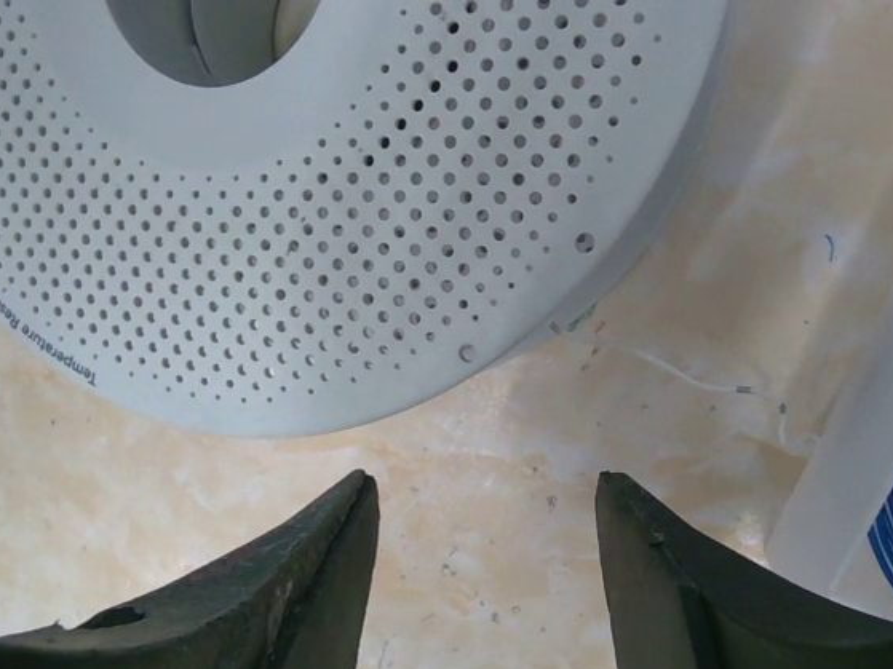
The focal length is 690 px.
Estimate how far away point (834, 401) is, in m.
0.178
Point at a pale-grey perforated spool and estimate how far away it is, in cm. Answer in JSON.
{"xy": [270, 246], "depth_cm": 13.8}
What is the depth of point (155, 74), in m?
0.140
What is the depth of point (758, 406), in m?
0.183
